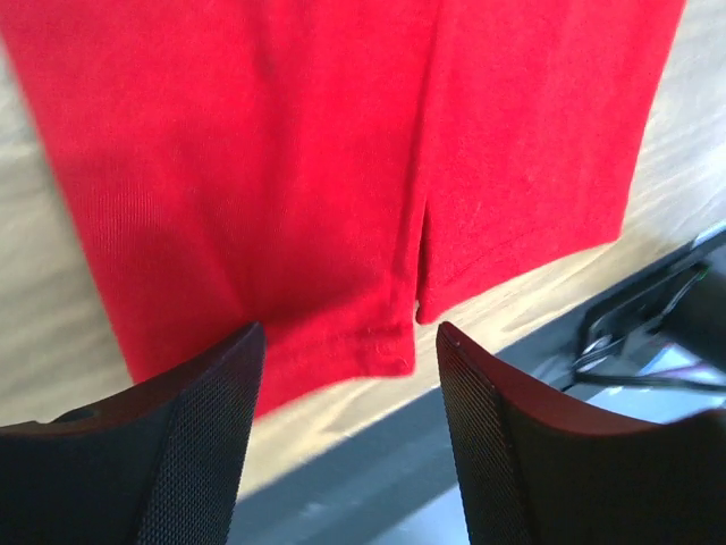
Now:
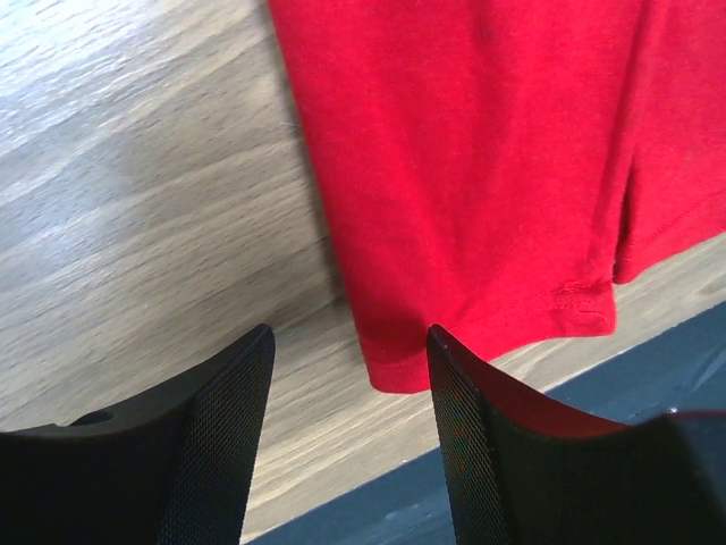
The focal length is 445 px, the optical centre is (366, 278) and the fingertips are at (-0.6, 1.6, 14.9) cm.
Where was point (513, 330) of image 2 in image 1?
[318, 370]
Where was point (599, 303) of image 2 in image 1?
[400, 346]
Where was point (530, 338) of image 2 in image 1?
[335, 378]
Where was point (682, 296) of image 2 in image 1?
[487, 333]
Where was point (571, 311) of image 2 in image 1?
[374, 353]
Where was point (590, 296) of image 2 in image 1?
[392, 339]
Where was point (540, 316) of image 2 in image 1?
[345, 357]
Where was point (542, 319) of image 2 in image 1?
[347, 360]
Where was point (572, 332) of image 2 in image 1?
[375, 373]
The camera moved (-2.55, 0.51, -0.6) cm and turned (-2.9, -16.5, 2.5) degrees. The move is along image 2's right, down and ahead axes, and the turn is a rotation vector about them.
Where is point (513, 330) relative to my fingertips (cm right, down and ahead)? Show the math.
Match in image 1: (318, 370)
Lens distortion: small
Without the rotation = (318, 370) rotated by (2.9, 16.5, -2.5) degrees = (451, 347)
Shift in x = 451 - 513 = -62 px
Pixels from centre = 451 - 366 = 85 px
Depth = (focal length * move right - pixels from centre * move ahead) / shift = (445 * (-2.55) - 85 * (-0.6)) / (-62) = (-1134.75 - (-51)) / (-62) = -1083.75 / (-62) = 17.5 cm
Right of the camera = (x - centre x) * depth / focal length = (513 - 366) * 17.5 / 445 = 5.8 cm
Down from the camera = (y - centre y) * depth / focal length = (330 - 278) * 17.5 / 445 = 2.0 cm
Offset = (right, down, depth) - fingertips = (5.8, 2.0, 17.5) - (-0.6, 1.6, 14.9) = (6.4, 0.4, 2.6) cm
Is that point where the fingertips would close? no
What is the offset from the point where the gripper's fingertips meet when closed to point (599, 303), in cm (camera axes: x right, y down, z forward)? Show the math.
Match in image 1: (400, 346)
Lens distortion: small
Without the rotation = (400, 346) rotated by (2.9, 16.5, -2.5) degrees = (538, 322)
Shift in x = 538 - 599 = -61 px
Pixels from centre = 538 - 366 = 172 px
Depth = (focal length * move right - pixels from centre * move ahead) / shift = (445 * (-2.55) - 172 * (-0.6)) / (-61) = (-1134.75 - (-103.2)) / (-61) = -1031.55 / (-61) = 16.9 cm
Right of the camera = (x - centre x) * depth / focal length = (599 - 366) * 16.9 / 445 = 8.8 cm
Down from the camera = (y - centre y) * depth / focal length = (303 - 278) * 16.9 / 445 = 0.9 cm
Offset = (right, down, depth) - fingertips = (8.8, 0.9, 16.9) - (-0.6, 1.6, 14.9) = (9.4, -0.7, 2.0) cm
Is that point where the fingertips would close? no
